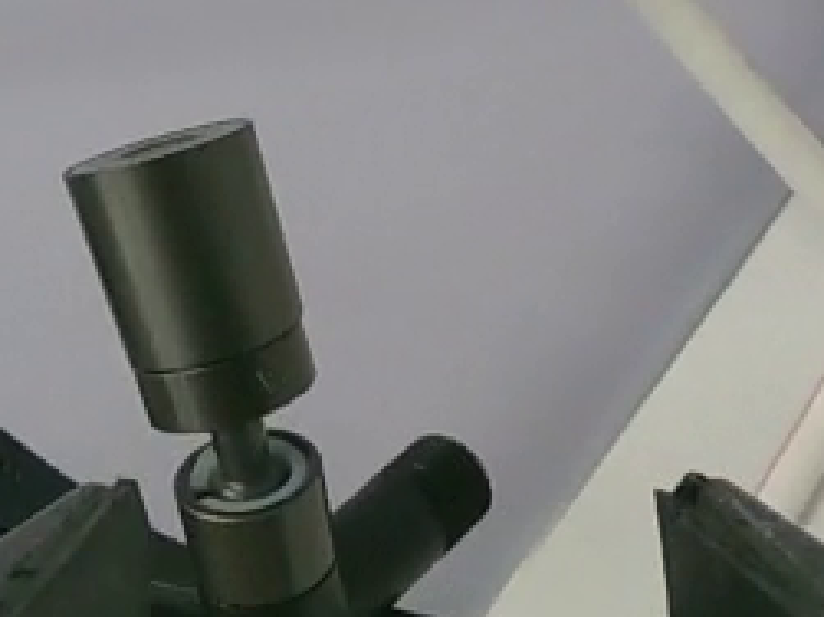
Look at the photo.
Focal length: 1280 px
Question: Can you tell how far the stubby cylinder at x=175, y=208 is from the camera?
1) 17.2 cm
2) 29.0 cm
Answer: 1

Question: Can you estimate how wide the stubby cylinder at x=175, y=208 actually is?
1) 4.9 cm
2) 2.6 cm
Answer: 2

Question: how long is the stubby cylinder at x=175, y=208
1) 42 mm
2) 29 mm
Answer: 1

